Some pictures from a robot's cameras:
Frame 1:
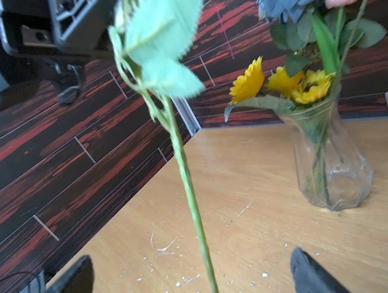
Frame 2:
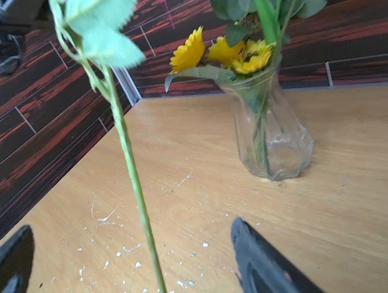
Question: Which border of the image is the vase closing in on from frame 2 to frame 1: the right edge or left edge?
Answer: right edge

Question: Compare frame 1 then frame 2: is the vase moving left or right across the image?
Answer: left

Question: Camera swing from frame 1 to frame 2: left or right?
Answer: right

